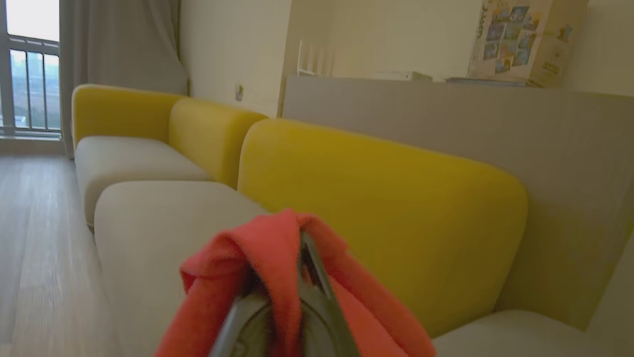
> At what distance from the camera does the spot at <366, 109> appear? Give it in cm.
Around 141.0 cm
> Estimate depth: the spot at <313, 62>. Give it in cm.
Around 201.3 cm
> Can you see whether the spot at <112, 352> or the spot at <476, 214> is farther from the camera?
The spot at <112, 352>
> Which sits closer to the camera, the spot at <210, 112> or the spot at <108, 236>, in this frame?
The spot at <108, 236>
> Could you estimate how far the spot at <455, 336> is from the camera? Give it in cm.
Around 75.2 cm
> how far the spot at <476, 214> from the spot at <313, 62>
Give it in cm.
Around 146.3 cm
